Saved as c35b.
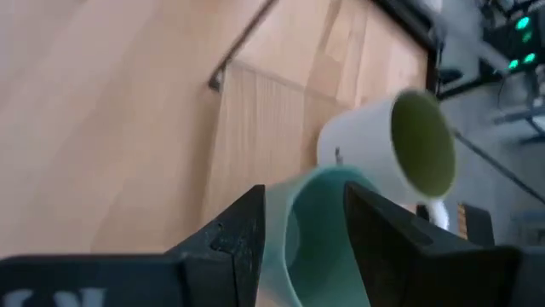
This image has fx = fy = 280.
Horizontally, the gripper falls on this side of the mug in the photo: left
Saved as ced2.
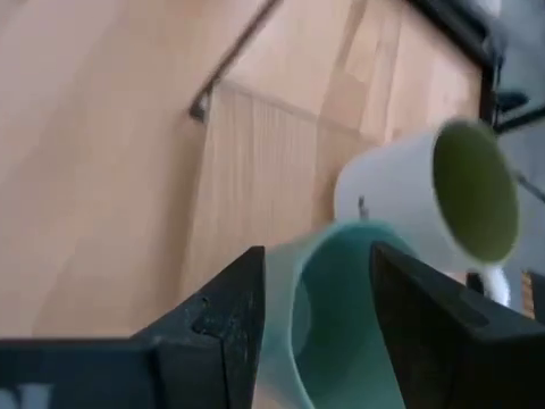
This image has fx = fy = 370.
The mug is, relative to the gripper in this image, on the right.
